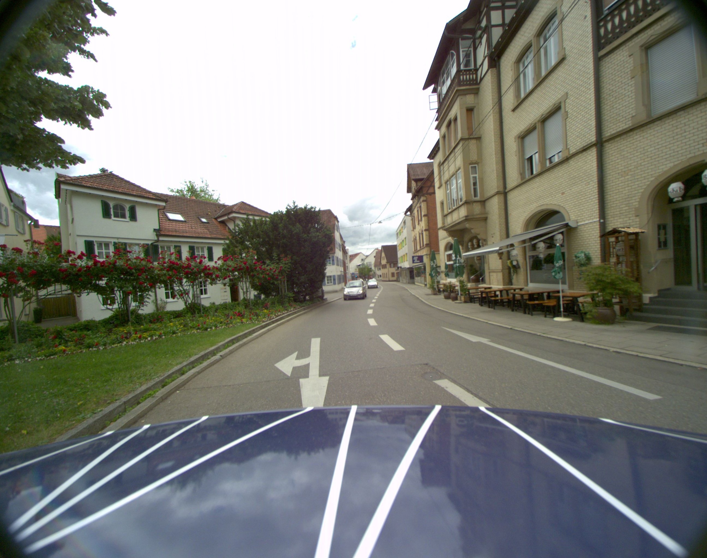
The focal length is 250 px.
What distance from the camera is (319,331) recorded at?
28.0ft

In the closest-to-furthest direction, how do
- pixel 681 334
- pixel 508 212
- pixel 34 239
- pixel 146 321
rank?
1. pixel 681 334
2. pixel 146 321
3. pixel 508 212
4. pixel 34 239

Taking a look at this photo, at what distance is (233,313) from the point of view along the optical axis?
409 inches

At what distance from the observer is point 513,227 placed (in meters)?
11.6

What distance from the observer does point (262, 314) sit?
1113cm

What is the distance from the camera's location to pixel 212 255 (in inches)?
766

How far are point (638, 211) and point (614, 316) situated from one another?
3001mm

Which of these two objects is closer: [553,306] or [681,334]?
[681,334]

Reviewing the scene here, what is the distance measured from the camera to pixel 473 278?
15604 millimetres

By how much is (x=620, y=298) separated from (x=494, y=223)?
6944 mm

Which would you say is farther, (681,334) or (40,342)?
(40,342)

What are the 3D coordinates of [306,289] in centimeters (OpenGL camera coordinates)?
(-293, -46, -1510)

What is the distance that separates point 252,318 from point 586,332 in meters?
10.6

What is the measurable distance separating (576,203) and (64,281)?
52.8ft

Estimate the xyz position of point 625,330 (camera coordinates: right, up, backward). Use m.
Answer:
(6.87, -1.24, -6.31)

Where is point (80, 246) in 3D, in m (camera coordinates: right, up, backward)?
(-15.15, 1.97, -13.70)

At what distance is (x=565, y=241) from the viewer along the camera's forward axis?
8.69 metres

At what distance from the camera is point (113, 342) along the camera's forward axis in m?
6.42

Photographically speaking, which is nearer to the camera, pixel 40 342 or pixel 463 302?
pixel 40 342

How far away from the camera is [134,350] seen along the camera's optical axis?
5.87 m

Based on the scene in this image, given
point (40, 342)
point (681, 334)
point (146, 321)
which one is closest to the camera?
point (681, 334)

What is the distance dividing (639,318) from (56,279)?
16249mm

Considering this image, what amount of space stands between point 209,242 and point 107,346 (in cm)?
1433
